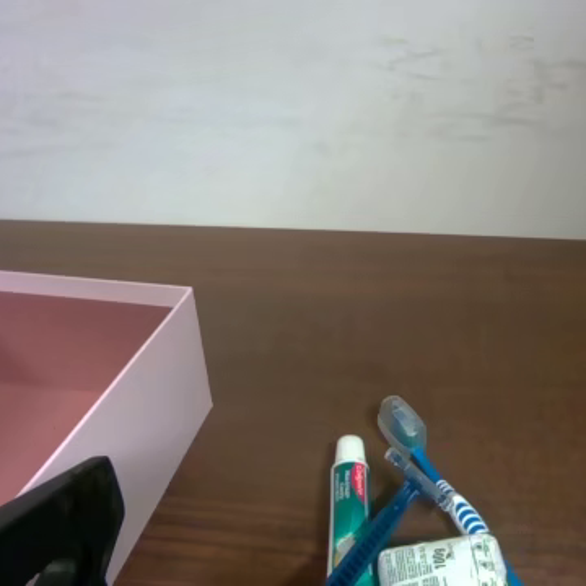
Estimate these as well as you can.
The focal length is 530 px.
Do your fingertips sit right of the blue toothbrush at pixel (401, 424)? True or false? false
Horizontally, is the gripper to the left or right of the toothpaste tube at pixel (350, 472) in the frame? right
